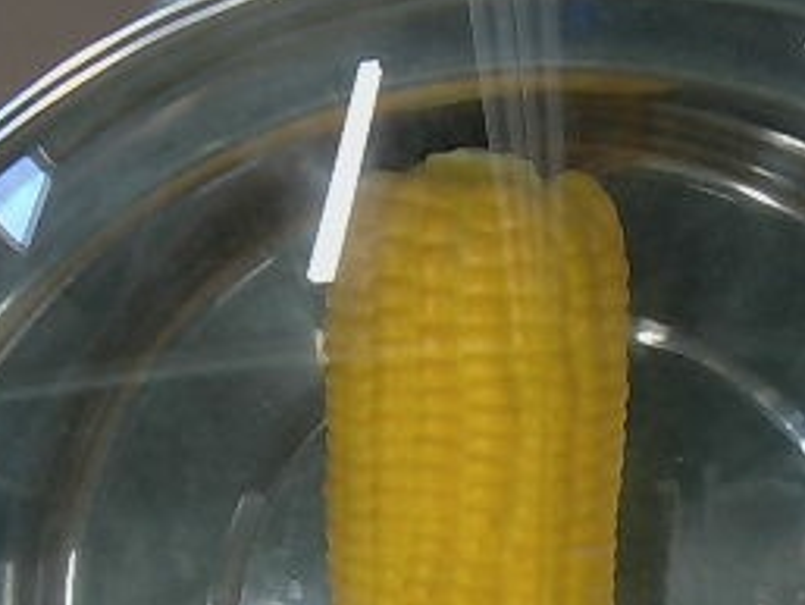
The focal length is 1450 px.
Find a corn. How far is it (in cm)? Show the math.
Position in the image: (477, 311)
Edge pixels: (330, 492), (615, 492)
Size in the image = 615 - 330 = 285 px
Physical size ~ 4.8 cm
Distance from the camera = focal length * physical size / size in the image = 1450 * 4.8 / 285 = 24.4 cm
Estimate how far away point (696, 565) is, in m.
0.299
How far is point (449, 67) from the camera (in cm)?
20.4
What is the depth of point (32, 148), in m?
0.196
